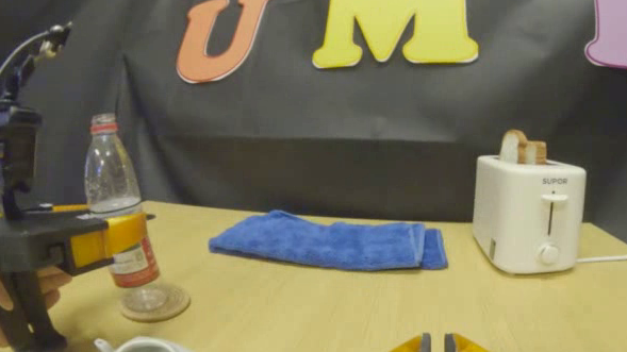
Say the depth of the coaster. I need it in mm.
Answer:
~346 millimetres
How much farther into the scene does the spot at (290,271) lie than the wooden table located at (609,327)? I need it in mm.
Answer:
~263 millimetres
Given 200 millimetres, is the folded blue cloth located at (326,244) nearer the camera than that?
Answer:
no
How much is the distance from the white toaster located at (530,225) to the spot at (584,308)? I need it in mm.
Answer:
~146 millimetres
Find the distance between the spot at (330,164) and the camera. I need it in mm.
Answer:
~779 millimetres
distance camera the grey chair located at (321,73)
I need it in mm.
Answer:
The camera can't see the grey chair from here.
